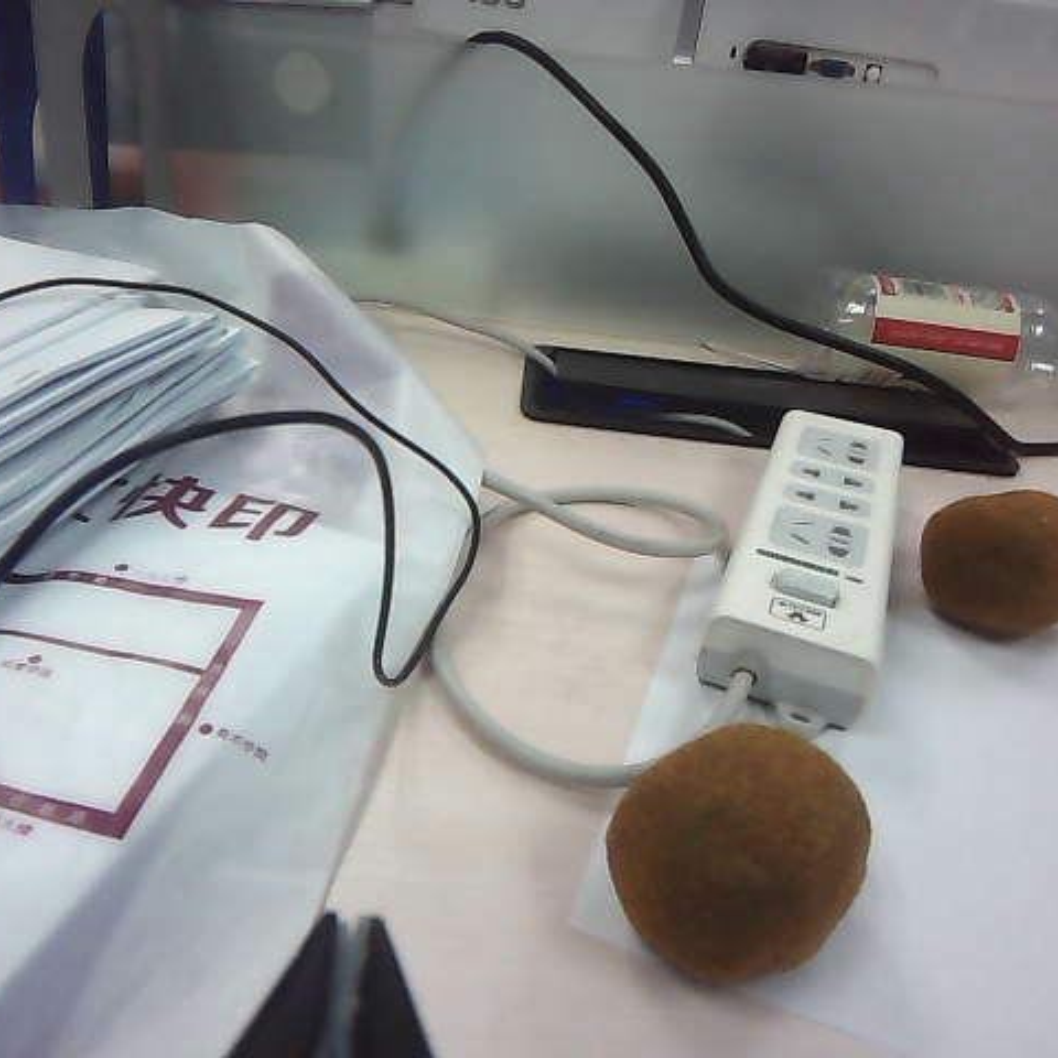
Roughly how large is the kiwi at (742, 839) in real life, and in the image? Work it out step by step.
Actual size ≈ 6.7 cm
Edge pixels: (664, 958), (807, 743)
Size in the image = √((807 − 664)² + (958 − 743)²) = 258 px
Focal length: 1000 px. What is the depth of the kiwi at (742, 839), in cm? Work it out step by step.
Depth = focal length × actual size ÷ size in the image = 1000 × 6.7 ÷ 258 = 26.0 cm
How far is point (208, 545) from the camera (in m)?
0.354
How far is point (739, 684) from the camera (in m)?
0.333
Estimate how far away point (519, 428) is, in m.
0.533
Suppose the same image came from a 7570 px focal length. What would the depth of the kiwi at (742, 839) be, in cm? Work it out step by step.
Depth = focal length × actual size ÷ size in the image = 7570 × 6.7 ÷ 258 = 196.6 cm
